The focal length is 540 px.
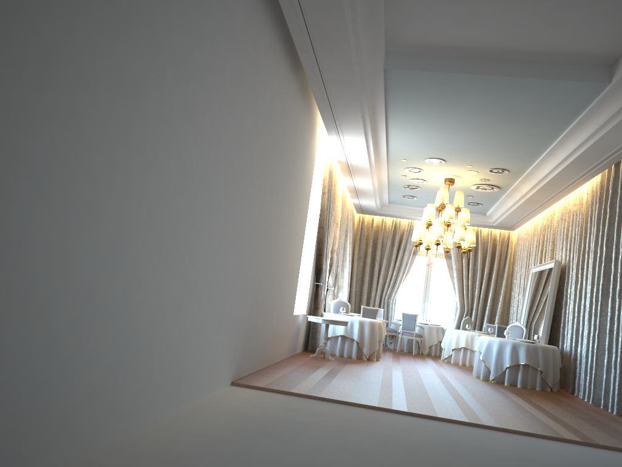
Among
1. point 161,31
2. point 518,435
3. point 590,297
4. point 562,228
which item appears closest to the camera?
point 161,31

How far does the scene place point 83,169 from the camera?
2.94 m

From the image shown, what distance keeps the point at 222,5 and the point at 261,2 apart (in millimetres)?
1208

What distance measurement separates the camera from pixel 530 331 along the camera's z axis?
12.5 metres

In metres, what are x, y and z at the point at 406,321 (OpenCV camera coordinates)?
(2.61, 2.41, 14.72)

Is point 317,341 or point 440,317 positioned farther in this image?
point 440,317

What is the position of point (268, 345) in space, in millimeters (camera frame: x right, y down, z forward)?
(-634, 1658, 7969)

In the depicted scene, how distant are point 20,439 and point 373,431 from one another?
3.11m

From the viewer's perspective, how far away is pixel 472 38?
6.75m

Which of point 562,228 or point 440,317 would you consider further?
point 440,317

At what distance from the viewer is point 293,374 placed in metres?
7.56

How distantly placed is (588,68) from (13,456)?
7400 mm

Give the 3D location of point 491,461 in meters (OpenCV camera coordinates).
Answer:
(1.49, 1.88, 4.43)

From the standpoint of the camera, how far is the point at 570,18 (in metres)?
6.03

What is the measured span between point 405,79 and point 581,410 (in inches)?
218

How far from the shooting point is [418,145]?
10.5 m

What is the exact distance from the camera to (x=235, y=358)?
6.35m

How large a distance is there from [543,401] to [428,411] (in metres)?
3.47

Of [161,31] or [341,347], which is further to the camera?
[341,347]

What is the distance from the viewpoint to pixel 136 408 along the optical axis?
393 centimetres

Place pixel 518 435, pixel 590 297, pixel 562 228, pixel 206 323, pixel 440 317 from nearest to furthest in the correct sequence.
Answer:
pixel 206 323 → pixel 518 435 → pixel 590 297 → pixel 562 228 → pixel 440 317

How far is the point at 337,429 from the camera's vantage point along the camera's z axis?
4.80m

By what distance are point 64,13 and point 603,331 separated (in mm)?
9340
